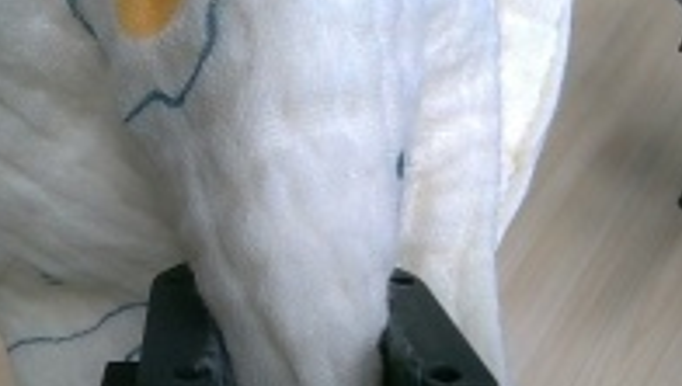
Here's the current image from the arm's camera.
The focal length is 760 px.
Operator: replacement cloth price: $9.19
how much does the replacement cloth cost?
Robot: the replacement cloth costs $9.19.
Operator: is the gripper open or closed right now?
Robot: the gripper is partly open, with fabric between its jaws.
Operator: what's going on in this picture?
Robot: a black gripper has a bunched-up white cloth with blue lines and a yellow-orange spot between its jaws, with a pale wood-look surface off to the right.
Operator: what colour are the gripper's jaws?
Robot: black
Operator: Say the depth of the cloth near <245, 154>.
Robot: Estimated at 0.08 meters.
